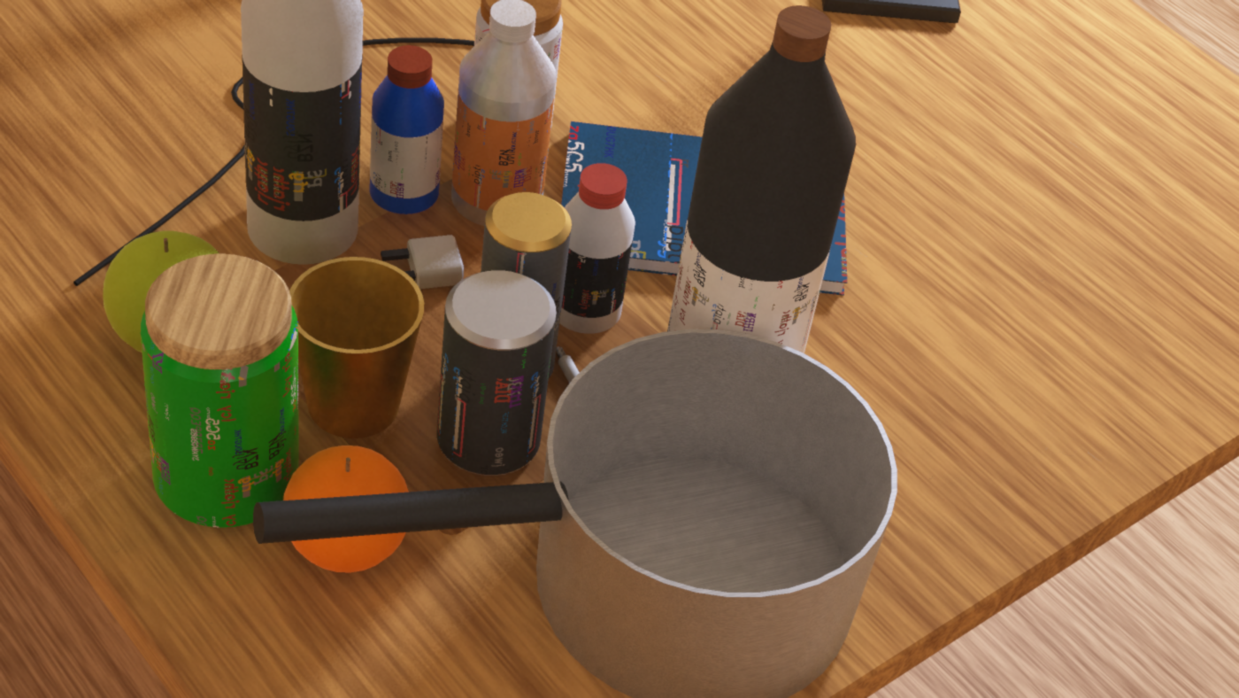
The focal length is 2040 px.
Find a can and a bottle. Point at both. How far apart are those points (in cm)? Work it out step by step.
Can: pixel (495, 371), depth ≈ 120.4 cm
Bottle: pixel (406, 134), depth ≈ 138.3 cm
Gap in the image plane ≈ 17.4 cm
Depth gap = 138.3 − 120.4 = 17.9 cm
Distance = √(gap in the image plane² + depth gap²) = √(17.4² + 17.9²) = 25.0 cm
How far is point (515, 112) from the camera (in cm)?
136.2
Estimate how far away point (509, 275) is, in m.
1.23
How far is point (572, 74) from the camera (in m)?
1.56
